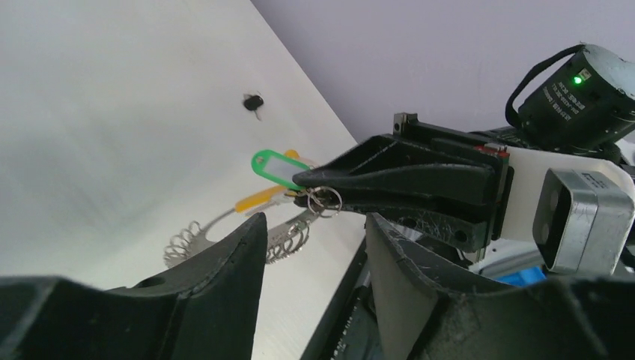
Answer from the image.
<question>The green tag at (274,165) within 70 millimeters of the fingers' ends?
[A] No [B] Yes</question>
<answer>A</answer>
